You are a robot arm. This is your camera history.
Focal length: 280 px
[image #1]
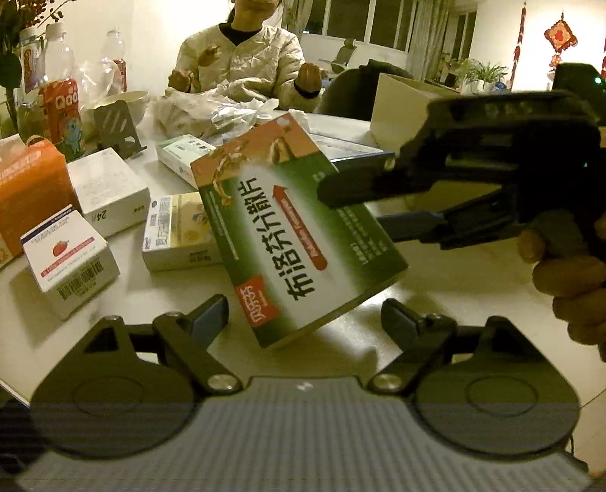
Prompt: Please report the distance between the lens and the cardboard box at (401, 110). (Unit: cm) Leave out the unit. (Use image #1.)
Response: 30.8

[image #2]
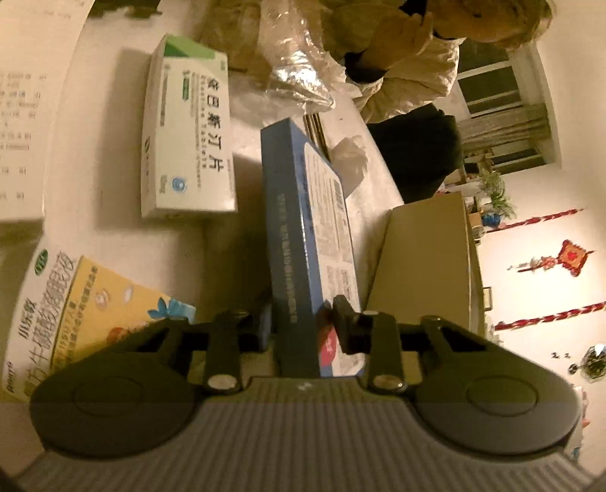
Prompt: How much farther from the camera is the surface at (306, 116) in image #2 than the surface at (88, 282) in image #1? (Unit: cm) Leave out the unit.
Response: 13.3

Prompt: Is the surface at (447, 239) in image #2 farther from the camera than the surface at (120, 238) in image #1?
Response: yes

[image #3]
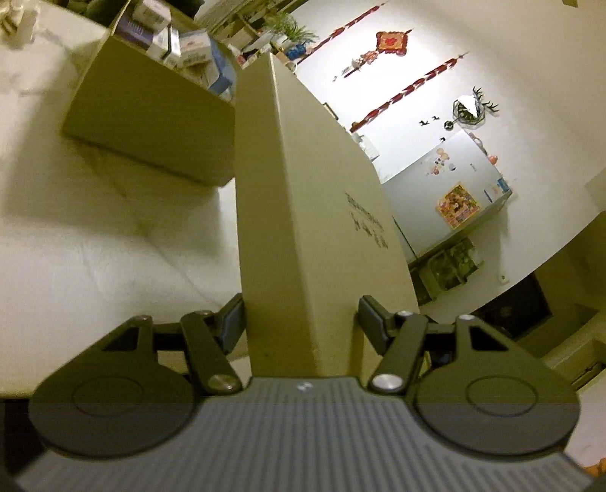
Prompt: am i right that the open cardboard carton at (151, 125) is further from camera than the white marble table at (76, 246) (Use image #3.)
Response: yes

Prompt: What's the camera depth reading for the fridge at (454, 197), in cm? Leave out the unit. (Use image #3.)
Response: 139.0

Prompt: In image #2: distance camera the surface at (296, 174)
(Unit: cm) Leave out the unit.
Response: 13.8

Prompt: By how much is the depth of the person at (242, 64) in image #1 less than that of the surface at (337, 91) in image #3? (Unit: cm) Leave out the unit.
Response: 188.7

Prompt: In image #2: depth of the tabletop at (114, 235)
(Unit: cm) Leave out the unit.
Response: 11.2

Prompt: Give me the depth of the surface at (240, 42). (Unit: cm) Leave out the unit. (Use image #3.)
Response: 347.3

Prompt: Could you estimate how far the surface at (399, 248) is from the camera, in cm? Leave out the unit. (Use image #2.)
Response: 33.0

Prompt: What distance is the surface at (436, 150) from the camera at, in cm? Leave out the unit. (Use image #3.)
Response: 148.0

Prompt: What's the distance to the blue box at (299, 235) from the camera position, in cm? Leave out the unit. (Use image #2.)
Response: 13.1

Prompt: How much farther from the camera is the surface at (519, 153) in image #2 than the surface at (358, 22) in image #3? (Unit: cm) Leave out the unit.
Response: 90.4

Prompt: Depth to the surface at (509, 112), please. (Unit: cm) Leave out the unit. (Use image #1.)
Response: 7.7

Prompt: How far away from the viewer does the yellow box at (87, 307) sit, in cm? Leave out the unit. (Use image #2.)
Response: 7.9

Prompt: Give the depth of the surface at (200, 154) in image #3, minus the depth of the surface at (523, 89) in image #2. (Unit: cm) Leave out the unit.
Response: -273.4

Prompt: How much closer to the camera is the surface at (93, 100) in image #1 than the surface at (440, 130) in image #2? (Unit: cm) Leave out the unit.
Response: 49.6

